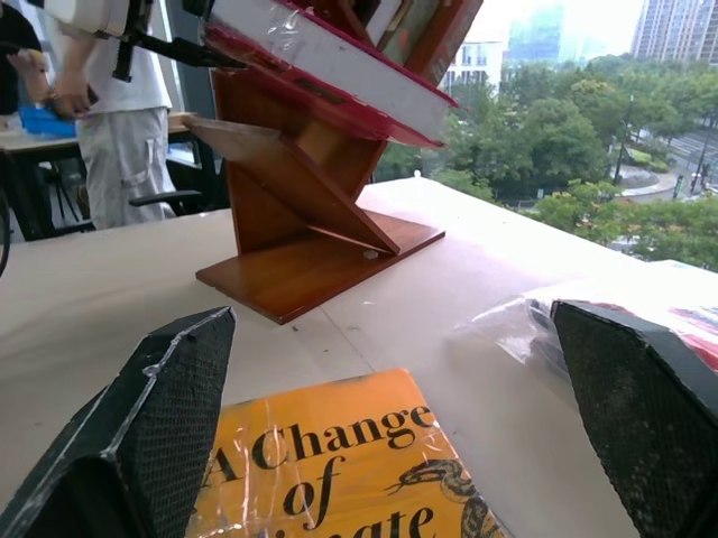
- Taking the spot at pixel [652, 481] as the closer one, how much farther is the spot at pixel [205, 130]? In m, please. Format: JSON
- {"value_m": 0.34}
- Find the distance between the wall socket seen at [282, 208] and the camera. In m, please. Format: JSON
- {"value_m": null}
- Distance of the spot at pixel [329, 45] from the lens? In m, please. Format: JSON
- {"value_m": 0.29}
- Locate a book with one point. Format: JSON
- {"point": [336, 66]}
